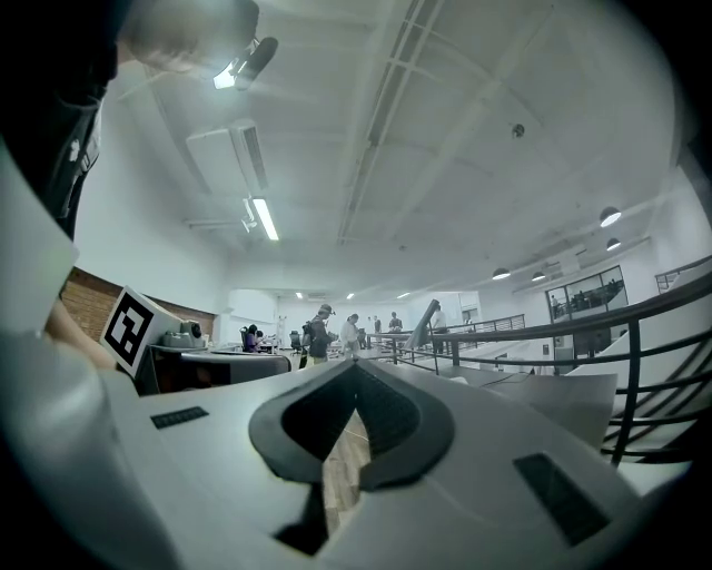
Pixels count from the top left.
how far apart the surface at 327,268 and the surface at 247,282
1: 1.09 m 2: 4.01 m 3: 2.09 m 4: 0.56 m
3: 2.09 m

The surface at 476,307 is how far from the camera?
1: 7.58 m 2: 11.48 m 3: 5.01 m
3: 5.01 m

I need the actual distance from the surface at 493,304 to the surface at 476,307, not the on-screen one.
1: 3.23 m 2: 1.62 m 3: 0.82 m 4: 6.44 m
3: 0.82 m

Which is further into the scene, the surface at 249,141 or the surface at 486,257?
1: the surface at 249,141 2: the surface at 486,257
2: the surface at 486,257

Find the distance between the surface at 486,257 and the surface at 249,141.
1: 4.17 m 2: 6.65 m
2: 6.65 m

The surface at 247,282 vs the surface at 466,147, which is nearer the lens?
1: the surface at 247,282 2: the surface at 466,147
2: the surface at 466,147

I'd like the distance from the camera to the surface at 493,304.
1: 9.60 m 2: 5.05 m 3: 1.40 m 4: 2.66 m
2: 5.05 m

